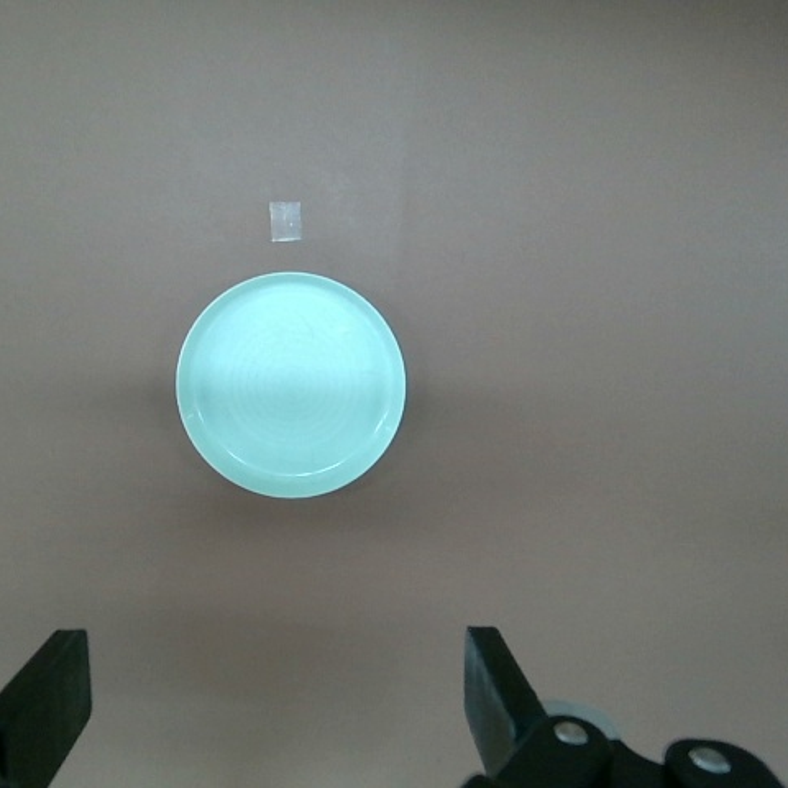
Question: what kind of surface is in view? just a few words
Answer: a plain, smooth grey-brown surface

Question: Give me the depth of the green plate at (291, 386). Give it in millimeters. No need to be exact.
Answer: 527 millimetres

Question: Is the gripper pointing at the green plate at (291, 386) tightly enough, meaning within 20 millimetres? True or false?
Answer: False

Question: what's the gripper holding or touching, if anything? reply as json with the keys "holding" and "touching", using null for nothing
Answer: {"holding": null, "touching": null}

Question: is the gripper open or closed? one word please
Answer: open

